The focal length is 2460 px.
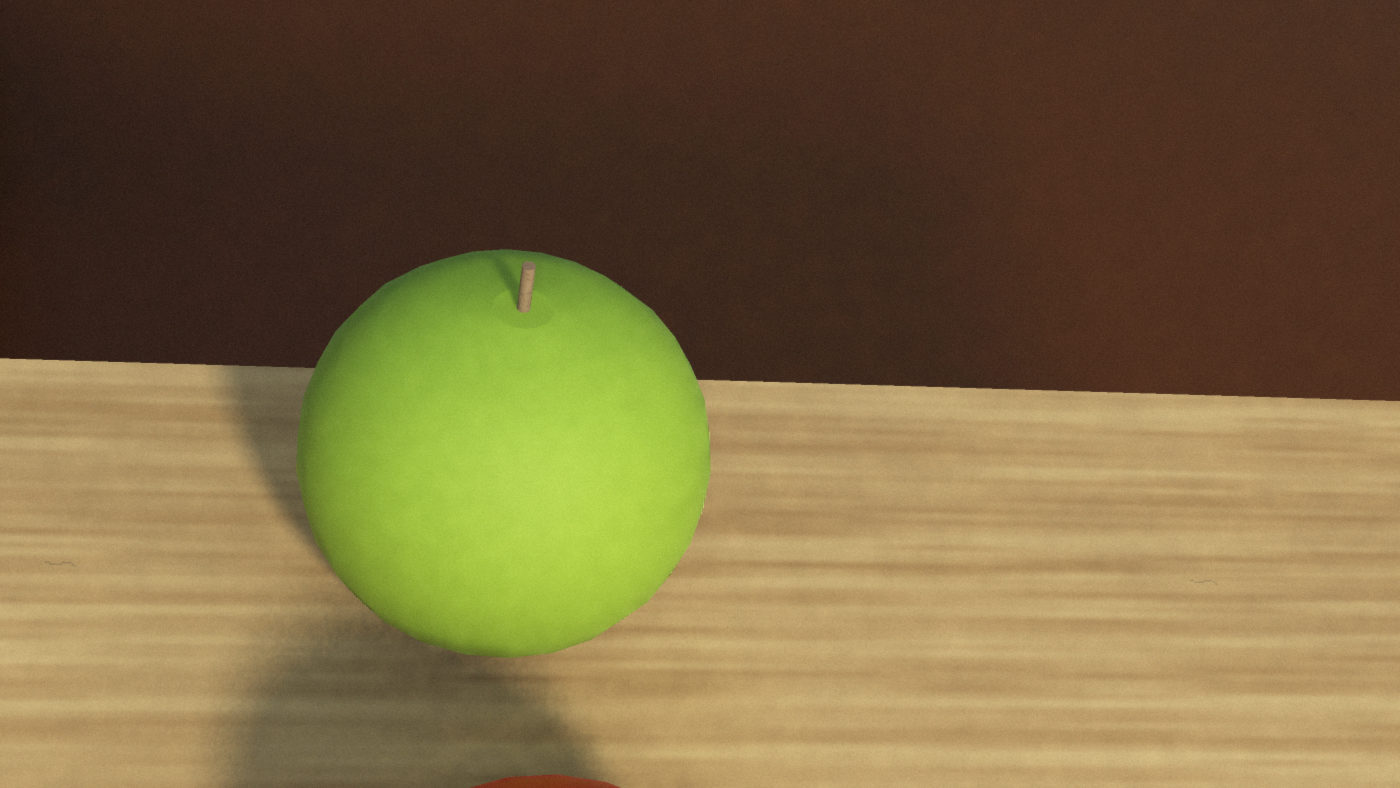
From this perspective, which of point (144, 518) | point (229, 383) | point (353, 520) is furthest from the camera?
point (229, 383)

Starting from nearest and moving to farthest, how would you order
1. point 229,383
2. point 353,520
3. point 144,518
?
point 353,520, point 144,518, point 229,383

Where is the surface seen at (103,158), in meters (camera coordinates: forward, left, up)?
(1.797, 0.436, 0.172)

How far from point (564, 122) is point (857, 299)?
285 millimetres

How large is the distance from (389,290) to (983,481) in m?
0.151

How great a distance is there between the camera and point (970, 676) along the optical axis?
1.649 feet

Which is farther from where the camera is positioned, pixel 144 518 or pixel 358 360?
pixel 144 518

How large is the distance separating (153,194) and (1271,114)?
36.51 inches

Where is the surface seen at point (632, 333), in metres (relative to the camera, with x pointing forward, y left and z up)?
(0.460, 0.013, 0.011)

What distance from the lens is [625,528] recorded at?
1.474 feet

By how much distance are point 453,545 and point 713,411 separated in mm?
121

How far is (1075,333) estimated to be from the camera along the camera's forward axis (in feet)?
5.942

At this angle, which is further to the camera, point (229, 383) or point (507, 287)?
point (229, 383)

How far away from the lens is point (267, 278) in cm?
172.4

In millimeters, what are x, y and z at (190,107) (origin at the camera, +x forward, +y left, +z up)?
(1858, 385, 216)

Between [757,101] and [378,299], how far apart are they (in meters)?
1.527

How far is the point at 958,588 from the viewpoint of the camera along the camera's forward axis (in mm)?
521

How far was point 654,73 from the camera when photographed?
1.981 metres

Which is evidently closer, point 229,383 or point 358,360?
point 358,360

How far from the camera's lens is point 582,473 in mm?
442

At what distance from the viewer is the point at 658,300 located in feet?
5.804

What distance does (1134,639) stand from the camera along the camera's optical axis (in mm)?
517

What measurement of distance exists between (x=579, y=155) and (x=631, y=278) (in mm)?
148
